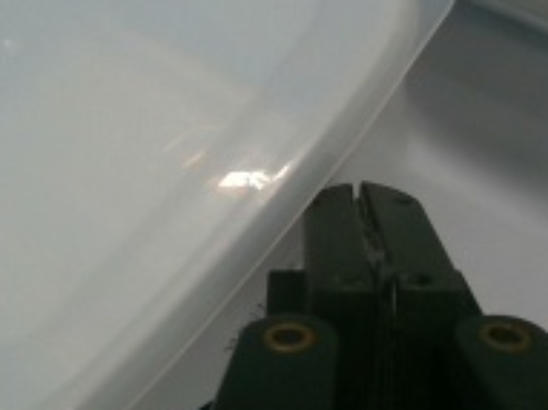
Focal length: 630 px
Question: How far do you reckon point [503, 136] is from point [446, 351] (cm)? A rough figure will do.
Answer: 10 cm

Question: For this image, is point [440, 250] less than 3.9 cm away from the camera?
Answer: No

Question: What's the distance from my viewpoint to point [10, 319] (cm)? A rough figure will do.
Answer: 11 cm

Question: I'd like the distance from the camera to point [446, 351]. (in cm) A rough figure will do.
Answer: 7 cm

